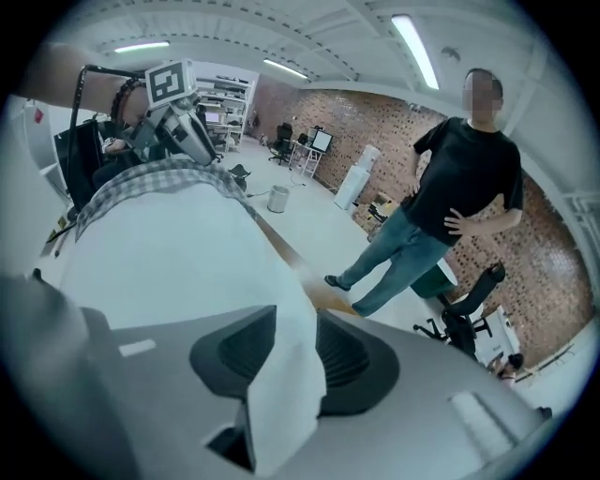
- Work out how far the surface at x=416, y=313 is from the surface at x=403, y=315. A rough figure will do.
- ~1 foot
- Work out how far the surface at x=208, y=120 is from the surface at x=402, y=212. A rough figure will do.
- ~13 feet
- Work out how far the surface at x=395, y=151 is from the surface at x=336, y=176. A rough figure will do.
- ~5 feet
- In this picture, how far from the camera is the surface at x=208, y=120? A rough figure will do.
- ~8 feet
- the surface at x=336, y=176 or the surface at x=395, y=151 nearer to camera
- the surface at x=395, y=151
